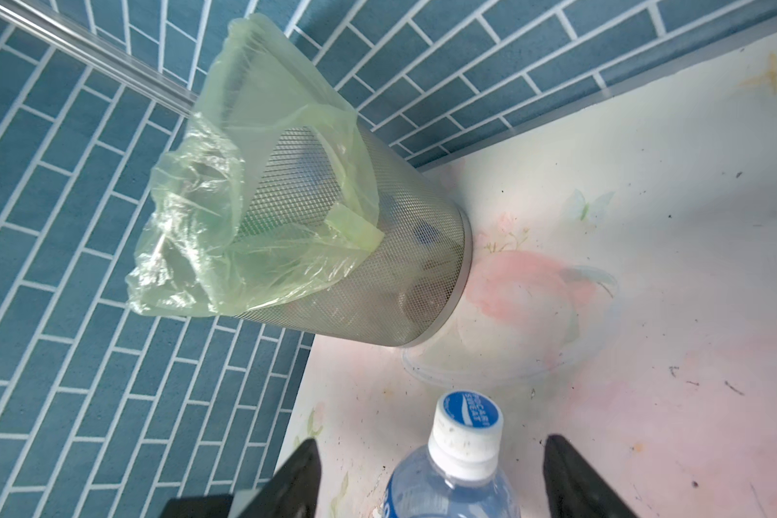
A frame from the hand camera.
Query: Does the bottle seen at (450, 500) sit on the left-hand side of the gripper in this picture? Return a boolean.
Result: false
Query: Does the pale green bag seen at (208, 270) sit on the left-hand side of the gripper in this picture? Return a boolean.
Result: true
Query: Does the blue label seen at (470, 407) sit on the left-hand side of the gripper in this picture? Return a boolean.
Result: false
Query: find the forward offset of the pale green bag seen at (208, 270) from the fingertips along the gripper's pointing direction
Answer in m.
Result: The pale green bag seen at (208, 270): 0.12 m.
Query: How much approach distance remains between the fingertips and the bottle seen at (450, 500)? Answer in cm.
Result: I'd say 2 cm.
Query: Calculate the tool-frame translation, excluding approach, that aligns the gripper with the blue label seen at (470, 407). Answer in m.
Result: Move the gripper 0.02 m to the right and 0.03 m down.
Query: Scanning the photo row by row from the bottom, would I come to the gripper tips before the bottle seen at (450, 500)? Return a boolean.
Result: False.
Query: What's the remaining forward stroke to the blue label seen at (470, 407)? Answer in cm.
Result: 4 cm in the pointing direction.
